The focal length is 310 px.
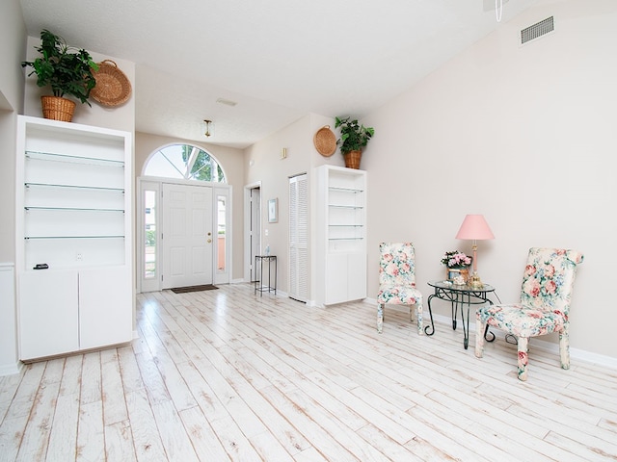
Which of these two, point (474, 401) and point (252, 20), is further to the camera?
point (252, 20)

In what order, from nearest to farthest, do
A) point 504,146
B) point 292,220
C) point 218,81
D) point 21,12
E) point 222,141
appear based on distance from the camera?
point 21,12
point 504,146
point 218,81
point 292,220
point 222,141

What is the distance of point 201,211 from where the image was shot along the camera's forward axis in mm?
6277

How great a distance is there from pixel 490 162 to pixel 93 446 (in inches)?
158

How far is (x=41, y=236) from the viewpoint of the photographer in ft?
9.18

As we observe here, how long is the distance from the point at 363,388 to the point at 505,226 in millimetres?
2262

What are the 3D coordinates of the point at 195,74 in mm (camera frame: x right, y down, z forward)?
(-1330, -1839, 3617)

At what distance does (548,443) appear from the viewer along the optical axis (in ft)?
5.42

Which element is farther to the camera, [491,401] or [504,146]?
[504,146]

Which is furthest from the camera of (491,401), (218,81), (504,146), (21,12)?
(218,81)

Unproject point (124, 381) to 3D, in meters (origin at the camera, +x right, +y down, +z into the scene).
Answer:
(-1.39, 1.14, 2.34)

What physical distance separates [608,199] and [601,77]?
105cm

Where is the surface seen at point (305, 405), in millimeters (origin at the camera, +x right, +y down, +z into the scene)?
(-22, 1148, 2021)

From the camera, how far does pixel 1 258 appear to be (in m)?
2.46

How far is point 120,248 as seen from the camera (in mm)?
3168

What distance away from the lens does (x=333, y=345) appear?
10.1 feet

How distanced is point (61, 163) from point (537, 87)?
4.61 m

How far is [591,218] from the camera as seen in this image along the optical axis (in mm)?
2654

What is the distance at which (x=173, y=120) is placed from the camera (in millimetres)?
4988

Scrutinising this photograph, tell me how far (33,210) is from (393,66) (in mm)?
4074

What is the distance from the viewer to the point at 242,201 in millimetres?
6738

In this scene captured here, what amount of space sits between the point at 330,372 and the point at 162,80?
12.4 feet

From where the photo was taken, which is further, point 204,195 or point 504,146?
point 204,195
